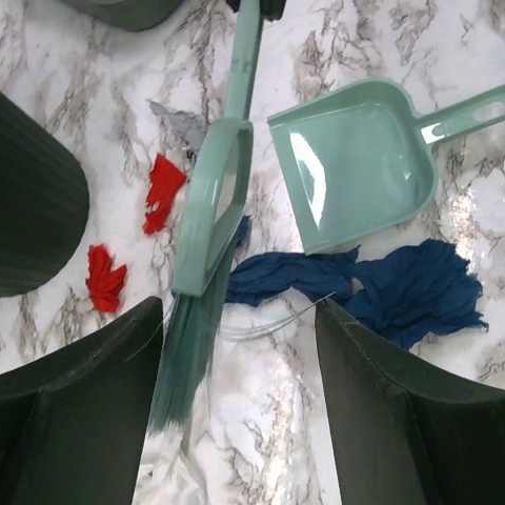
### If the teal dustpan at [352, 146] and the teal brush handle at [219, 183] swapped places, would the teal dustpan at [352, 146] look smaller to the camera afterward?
no

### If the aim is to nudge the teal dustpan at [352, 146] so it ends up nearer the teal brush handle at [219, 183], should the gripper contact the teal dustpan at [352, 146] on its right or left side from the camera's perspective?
right

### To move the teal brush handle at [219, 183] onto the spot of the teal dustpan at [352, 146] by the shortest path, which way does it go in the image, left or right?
right

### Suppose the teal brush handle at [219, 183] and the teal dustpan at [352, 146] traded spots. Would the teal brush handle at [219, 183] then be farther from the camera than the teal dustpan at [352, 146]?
yes

